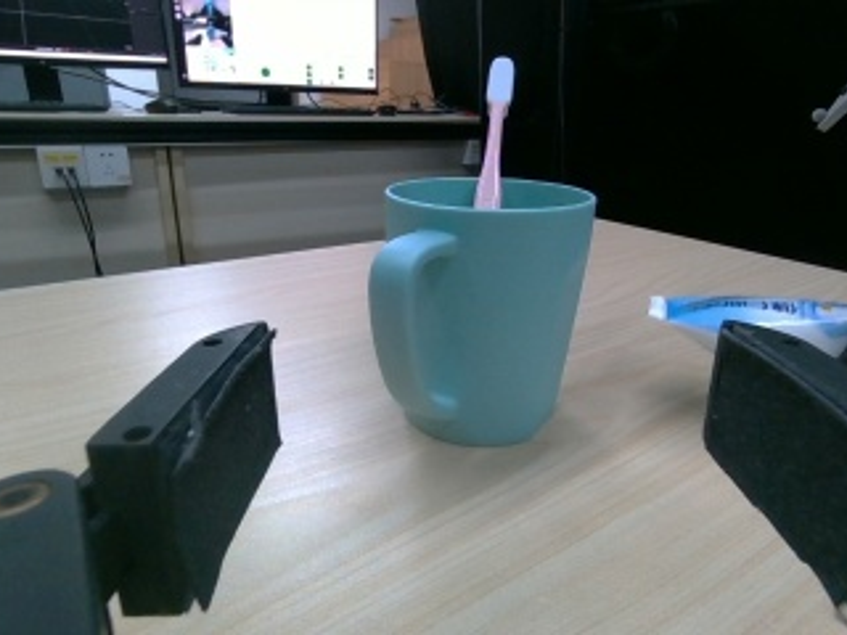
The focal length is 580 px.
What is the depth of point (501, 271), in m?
0.204
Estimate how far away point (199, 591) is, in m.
0.072
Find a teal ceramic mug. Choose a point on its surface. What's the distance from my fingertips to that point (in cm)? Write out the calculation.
Where the fingertips would meet: at (483, 356), depth: about 11.4 cm
Teal ceramic mug: at (483, 310), depth: about 21.1 cm
Ahead = object depth - fingertip depth = 21.1 - 11.4 = 9.7 cm
Right of the fingertips: about 0.8 cm
Down from the fingertips: about -1.0 cm
Straight-line distance = sqrt(ahead^2 + right^2 + down^2) = sqrt(9.7^2 + 0.8^2 + (-1.0)^2) = 9.8 cm
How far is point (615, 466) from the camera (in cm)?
23.0
